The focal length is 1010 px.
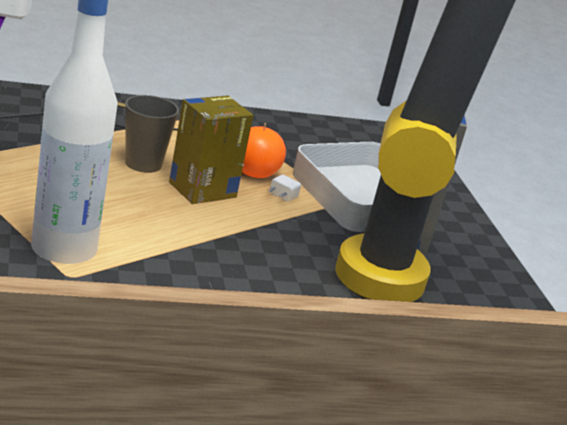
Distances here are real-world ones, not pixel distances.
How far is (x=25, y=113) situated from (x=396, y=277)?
59.9 cm

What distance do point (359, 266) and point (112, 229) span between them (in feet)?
0.982

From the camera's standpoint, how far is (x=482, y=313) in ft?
2.795

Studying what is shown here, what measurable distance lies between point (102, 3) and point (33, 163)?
1.207ft

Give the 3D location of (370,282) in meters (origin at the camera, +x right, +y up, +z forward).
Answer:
(0.102, -0.082, 1.182)

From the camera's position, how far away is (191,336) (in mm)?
794

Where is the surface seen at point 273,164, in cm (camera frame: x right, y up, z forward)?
(-1.3, 6.5, 138.5)

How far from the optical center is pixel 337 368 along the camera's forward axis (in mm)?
839

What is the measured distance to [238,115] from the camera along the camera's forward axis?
4.204 feet

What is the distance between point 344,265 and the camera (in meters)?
1.204

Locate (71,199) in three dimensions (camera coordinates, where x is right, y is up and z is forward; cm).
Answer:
(-23.0, 1.4, 109.1)

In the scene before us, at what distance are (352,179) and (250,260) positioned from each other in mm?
302

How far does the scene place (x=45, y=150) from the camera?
1076 millimetres

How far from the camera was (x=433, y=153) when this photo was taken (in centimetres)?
110.7

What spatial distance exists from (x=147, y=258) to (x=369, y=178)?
0.428 metres

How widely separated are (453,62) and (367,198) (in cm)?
37.9

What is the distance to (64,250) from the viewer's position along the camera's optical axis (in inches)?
44.14

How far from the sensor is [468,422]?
0.899 m
